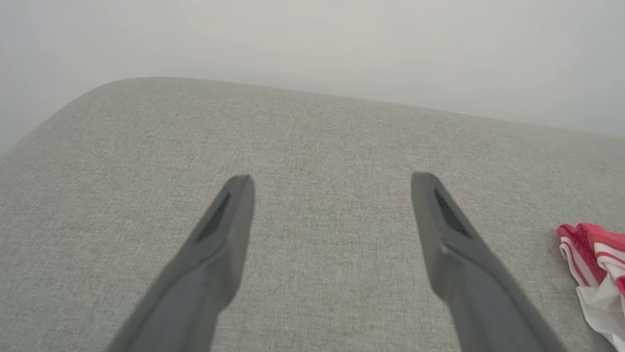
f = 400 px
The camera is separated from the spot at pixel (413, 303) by 9.8 inches.
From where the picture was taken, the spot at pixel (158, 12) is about 21.2 inches away.
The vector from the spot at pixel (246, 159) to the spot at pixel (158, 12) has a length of 13.0 inches.
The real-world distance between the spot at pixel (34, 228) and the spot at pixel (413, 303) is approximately 9.9 inches.
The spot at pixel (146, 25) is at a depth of 21.7 inches.
